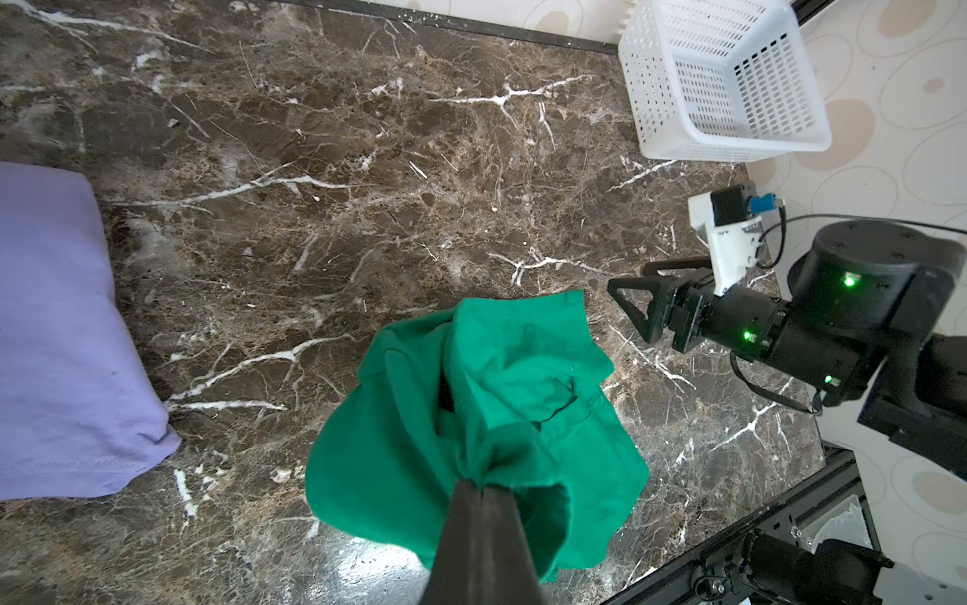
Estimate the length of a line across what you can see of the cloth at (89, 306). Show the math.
True span ~ 21.7 cm
Edges: (89, 186), (89, 496)
Span in the image = 496 - 186 = 310 px
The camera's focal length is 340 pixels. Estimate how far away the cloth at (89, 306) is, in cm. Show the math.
Distance from the camera = focal length * true span / span in the image = 340 * 21.7 / 310 = 23.8 cm
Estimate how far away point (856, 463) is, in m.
0.608
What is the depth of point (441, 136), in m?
0.424
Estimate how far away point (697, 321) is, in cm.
32.5
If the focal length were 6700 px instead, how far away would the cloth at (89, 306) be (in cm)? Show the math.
Distance from the camera = focal length * true span / span in the image = 6700 * 21.7 / 310 = 469.0 cm
